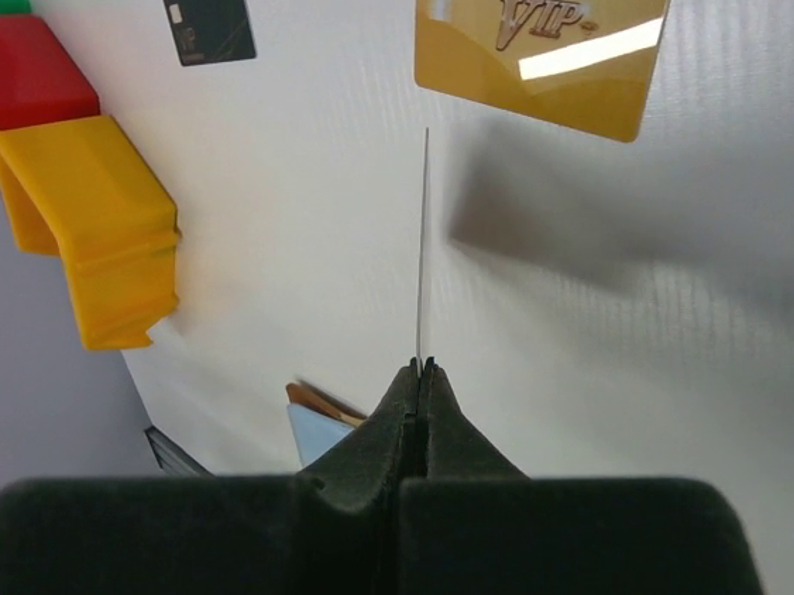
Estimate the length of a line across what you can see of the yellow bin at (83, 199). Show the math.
Actual span ~ 17.2 cm
Opposite edges: (30, 128), (159, 319)
Span in the image = sqrt((159 - 30)**2 + (319 - 128)**2) = 230 px
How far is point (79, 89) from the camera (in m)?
0.417
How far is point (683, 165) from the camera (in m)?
0.143
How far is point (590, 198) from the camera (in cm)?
16.5
